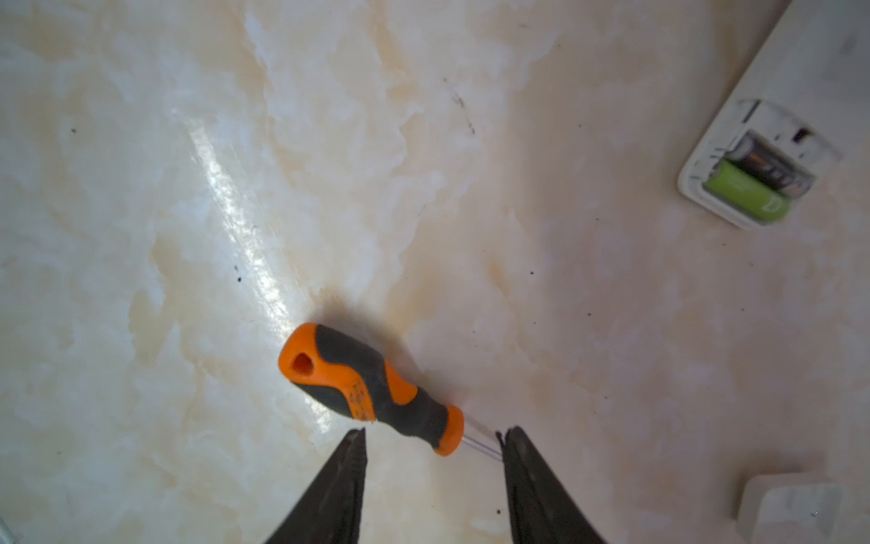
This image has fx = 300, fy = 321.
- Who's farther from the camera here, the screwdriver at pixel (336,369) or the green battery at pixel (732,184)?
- The more distant is the green battery.
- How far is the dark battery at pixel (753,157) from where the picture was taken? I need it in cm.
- Maybe 13.3 centimeters.
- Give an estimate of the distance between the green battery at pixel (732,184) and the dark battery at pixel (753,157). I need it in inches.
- About 0.6 inches apart.
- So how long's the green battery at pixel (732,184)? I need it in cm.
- Approximately 3.5 centimeters.
